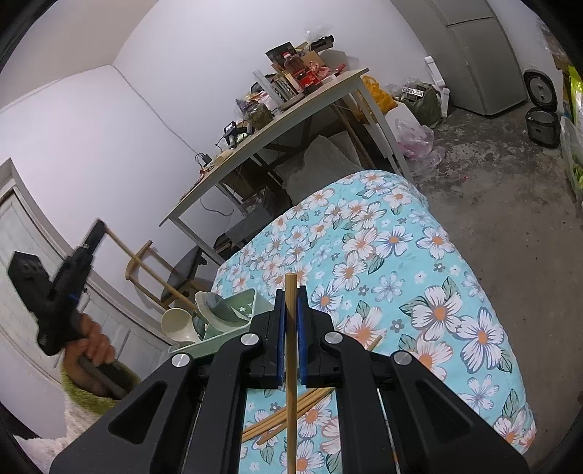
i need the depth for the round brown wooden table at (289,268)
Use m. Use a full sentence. I don't see a round brown wooden table.
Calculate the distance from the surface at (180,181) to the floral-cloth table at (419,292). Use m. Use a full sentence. The 3D distance between the surface at (180,181) and the floral-cloth table at (419,292) comes to 2.186 m.
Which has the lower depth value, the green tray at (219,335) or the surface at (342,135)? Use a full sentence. For the green tray at (219,335) versus the surface at (342,135), closer to the camera is the green tray at (219,335).
